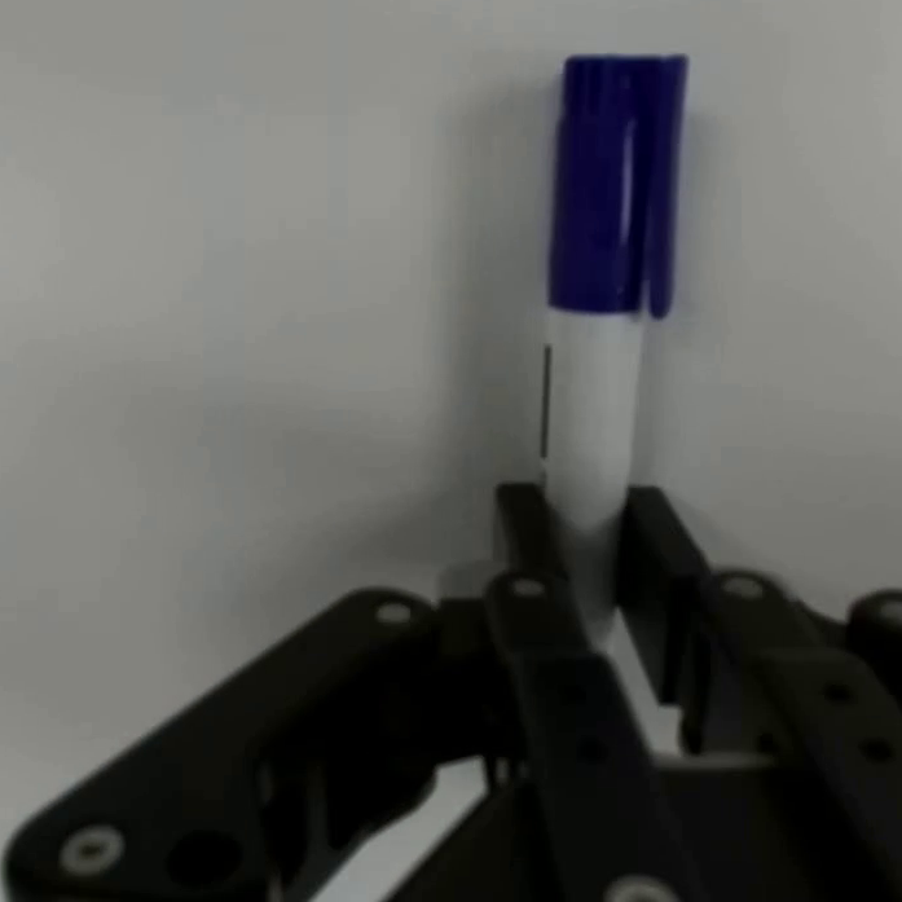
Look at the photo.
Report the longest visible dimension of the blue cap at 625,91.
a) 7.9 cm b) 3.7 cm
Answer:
b) 3.7 cm
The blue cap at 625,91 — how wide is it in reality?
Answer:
1.8 cm
